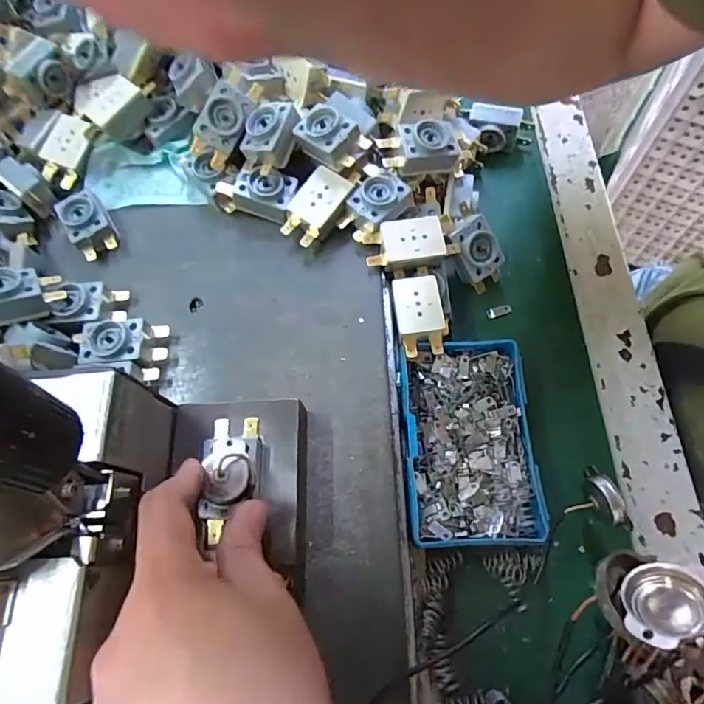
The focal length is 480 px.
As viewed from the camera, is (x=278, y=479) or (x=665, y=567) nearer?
(x=665, y=567)

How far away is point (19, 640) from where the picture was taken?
0.561 feet

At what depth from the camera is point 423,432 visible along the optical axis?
0.29 metres

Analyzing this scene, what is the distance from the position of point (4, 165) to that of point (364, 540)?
0.34 meters

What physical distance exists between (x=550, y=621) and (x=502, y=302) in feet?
0.63

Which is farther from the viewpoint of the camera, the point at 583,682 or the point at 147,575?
the point at 583,682

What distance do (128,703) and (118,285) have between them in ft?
0.81

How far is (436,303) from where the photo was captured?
289 millimetres

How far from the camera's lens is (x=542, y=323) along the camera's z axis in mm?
320

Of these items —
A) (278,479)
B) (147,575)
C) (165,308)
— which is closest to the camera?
(147,575)

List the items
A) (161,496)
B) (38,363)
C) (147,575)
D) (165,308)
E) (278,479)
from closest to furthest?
(147,575) → (161,496) → (278,479) → (38,363) → (165,308)

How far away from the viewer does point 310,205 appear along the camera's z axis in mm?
303

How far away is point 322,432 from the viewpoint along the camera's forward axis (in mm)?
273

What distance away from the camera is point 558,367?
1.024 feet

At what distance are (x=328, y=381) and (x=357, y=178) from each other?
135 millimetres

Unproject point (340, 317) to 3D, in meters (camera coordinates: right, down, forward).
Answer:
(-0.007, -0.021, 0.298)

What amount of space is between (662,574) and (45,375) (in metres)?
0.26

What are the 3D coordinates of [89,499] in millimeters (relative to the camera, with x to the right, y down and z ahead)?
(-107, 60, 197)

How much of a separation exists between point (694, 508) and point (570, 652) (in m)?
0.10

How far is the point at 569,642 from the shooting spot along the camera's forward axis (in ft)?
0.84

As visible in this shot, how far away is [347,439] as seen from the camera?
0.27 metres

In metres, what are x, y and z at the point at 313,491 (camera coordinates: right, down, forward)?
(-0.020, 0.075, 0.260)

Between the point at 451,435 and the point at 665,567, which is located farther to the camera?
the point at 451,435
